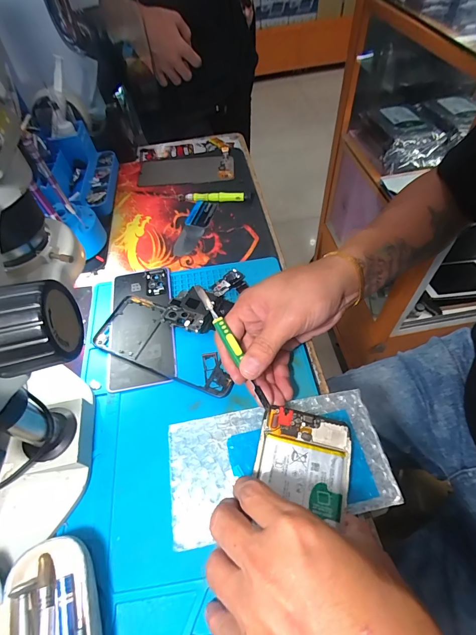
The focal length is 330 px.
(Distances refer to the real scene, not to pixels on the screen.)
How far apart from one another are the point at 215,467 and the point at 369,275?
21.7 cm

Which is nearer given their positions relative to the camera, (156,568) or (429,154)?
(156,568)

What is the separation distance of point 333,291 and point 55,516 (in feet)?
0.93

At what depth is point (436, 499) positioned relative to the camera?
0.49 meters

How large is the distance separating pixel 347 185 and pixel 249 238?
587 millimetres

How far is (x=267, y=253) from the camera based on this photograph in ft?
1.39

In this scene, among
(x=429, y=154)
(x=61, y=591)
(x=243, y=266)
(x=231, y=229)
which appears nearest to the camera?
(x=61, y=591)

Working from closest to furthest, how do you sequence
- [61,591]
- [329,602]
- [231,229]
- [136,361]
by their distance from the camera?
[329,602] < [61,591] < [136,361] < [231,229]

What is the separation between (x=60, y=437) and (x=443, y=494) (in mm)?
525

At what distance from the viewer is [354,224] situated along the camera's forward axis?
92.3cm

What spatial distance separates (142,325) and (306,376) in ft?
0.61

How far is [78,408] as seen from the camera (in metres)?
0.29

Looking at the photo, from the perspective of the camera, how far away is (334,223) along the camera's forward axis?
3.171 feet

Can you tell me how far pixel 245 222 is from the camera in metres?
0.46

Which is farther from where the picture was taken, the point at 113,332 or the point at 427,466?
the point at 427,466

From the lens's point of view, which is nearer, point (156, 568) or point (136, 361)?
point (156, 568)

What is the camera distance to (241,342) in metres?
0.29

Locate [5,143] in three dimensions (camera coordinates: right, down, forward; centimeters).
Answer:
(-15.5, -11.6, 21.9)

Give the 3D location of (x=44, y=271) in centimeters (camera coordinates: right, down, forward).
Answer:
(-16.1, -3.9, 27.4)

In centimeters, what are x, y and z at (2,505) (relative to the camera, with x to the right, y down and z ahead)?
(-17.9, 14.3, 25.0)

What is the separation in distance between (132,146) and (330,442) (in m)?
0.57

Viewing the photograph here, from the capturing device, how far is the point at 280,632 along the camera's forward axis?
0.15 m

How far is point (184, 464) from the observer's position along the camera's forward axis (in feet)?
0.91
